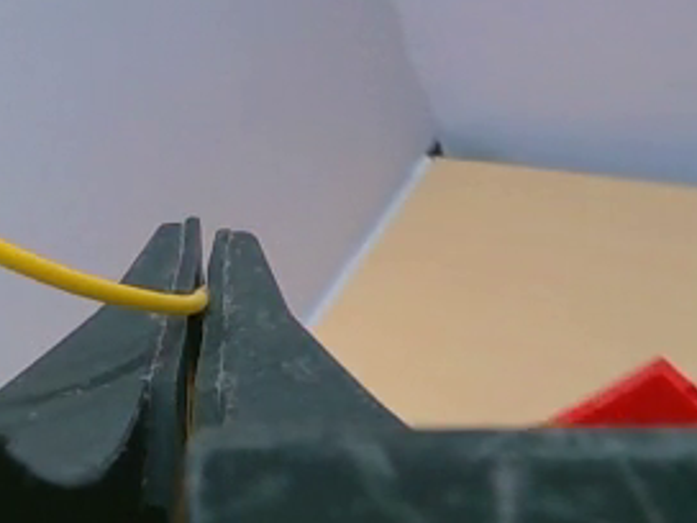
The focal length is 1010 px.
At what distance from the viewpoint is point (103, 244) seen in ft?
2.315

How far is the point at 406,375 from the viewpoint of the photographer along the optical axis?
836 millimetres

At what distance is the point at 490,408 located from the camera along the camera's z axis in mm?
788

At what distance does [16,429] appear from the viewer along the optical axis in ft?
0.249

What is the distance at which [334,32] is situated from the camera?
879mm

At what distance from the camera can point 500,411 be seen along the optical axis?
2.573 feet

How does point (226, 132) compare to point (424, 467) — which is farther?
point (226, 132)

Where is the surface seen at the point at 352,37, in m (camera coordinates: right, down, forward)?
(0.003, -0.204, 0.901)

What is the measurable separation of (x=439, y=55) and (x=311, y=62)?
0.161 meters

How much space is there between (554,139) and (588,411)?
36.9 cm

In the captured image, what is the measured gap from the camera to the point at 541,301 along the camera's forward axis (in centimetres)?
85.1

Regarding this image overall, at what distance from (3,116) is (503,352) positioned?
430 mm

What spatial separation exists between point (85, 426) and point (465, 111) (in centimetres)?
94.8

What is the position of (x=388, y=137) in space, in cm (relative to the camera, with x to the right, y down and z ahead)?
(3.7, -12.1, 97.5)

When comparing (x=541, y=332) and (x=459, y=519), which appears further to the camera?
(x=541, y=332)

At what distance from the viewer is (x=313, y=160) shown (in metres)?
0.886

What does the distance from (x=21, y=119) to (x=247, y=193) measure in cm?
23.4

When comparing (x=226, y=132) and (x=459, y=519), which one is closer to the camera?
(x=459, y=519)

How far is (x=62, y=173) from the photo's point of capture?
663 mm

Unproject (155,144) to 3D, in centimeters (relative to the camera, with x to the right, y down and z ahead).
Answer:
(-14.3, -8.6, 72.8)

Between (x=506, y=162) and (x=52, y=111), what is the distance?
1.682 ft
